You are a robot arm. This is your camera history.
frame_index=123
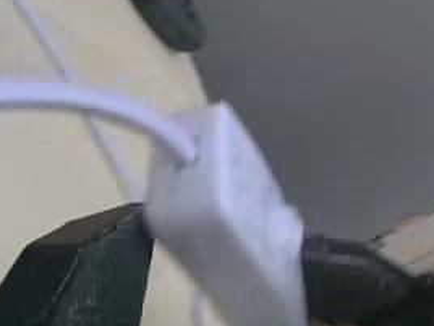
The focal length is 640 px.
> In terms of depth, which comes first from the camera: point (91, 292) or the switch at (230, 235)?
Point (91, 292)
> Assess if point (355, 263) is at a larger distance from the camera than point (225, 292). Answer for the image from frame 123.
Yes
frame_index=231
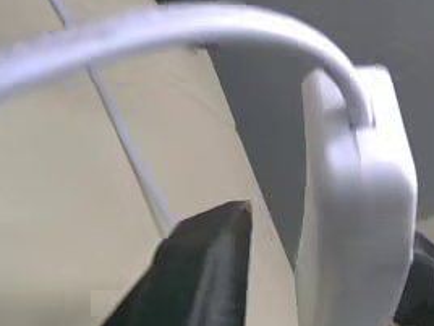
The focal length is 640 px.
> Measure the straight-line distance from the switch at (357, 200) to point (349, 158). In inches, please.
0.2in
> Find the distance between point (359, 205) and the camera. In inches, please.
3.3in
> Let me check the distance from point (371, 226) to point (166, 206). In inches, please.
12.9in
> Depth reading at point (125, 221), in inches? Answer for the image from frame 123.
3.6in
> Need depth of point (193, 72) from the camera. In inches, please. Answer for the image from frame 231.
25.3in
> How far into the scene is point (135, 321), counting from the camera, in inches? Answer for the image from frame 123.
3.7in
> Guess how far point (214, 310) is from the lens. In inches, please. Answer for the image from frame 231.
2.9in
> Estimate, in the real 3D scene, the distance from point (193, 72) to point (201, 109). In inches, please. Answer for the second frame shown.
2.0in
